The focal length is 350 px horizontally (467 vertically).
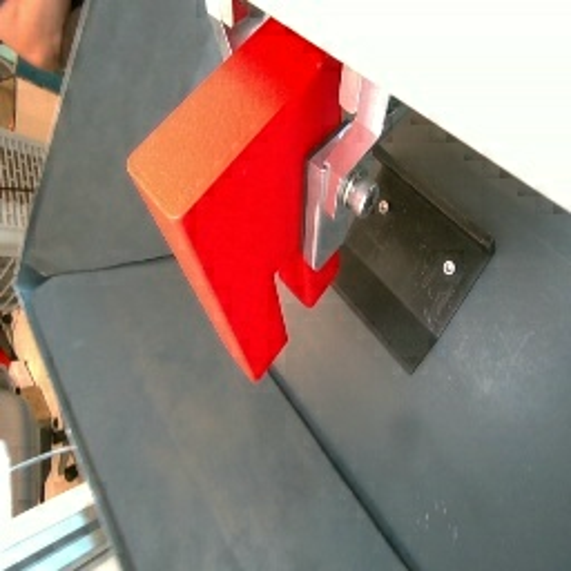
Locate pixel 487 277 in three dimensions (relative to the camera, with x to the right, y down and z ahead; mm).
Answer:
(184, -5, 306)

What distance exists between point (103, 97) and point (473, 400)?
47.7cm

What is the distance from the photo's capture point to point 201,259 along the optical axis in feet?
0.327

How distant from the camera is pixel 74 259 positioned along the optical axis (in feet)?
1.593

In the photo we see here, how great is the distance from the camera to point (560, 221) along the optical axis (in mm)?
279

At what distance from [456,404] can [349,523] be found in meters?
0.137

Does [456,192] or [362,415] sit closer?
[456,192]

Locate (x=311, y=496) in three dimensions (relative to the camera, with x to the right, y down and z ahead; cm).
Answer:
(3.3, 16.4, 35.9)

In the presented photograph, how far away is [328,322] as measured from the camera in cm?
38.8

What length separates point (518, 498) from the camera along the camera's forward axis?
0.956 feet

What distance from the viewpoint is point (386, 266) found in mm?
347

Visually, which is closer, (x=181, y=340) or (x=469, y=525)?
(x=469, y=525)

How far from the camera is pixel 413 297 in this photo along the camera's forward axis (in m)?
0.333

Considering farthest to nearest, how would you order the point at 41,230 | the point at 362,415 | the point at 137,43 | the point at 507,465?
the point at 41,230 > the point at 137,43 > the point at 362,415 > the point at 507,465

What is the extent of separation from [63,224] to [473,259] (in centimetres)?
49.5

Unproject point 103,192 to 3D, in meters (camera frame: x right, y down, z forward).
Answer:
(-0.233, -0.092, 0.460)

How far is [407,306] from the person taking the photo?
0.336 m

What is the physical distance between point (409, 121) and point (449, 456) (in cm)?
24.4

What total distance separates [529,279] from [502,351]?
0.050 metres

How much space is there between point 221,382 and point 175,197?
34.4 centimetres

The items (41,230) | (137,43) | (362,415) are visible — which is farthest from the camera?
(41,230)

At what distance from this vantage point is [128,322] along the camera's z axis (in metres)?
0.454

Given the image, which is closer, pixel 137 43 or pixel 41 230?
pixel 137 43
